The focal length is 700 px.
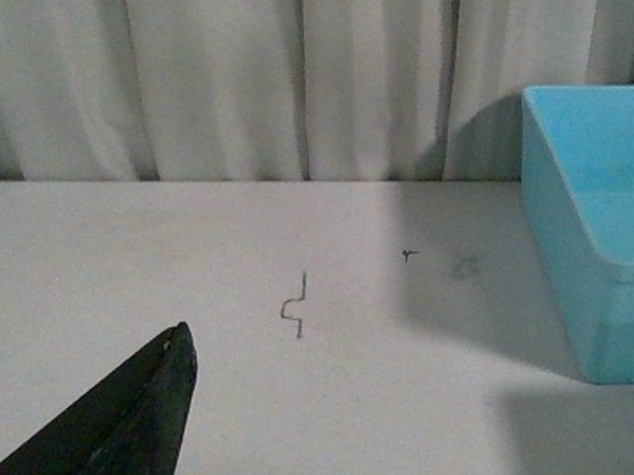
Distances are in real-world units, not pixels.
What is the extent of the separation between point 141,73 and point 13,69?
101mm

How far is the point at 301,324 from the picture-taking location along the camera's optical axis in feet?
1.621

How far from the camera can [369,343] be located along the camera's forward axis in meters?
0.474

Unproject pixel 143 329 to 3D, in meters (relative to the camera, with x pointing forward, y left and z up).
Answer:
(0.504, 0.118, -0.062)

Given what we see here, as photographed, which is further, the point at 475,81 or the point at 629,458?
the point at 475,81

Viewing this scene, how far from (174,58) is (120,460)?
0.523m

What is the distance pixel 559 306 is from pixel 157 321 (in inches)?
11.12

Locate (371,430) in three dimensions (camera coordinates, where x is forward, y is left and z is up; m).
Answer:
(0.417, -0.033, -0.112)

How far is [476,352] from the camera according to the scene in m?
0.460

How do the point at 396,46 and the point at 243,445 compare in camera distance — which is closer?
the point at 243,445

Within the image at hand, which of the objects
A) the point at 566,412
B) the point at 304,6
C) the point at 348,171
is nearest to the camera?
the point at 566,412

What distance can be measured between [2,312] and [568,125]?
45.5 centimetres

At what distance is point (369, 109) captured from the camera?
1.929 feet

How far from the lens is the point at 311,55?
556 mm

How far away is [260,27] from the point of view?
550 millimetres

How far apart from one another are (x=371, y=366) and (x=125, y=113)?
12.64 inches

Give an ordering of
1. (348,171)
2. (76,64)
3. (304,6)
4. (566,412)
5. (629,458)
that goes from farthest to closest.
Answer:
(348,171) → (76,64) → (304,6) → (566,412) → (629,458)

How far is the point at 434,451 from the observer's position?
0.402 m

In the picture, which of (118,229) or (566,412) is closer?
(566,412)

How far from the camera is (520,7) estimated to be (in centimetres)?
51.0

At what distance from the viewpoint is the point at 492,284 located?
51.1cm

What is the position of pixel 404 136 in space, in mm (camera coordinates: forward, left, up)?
(607, -77, 89)

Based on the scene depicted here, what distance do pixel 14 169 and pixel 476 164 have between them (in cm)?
42.0
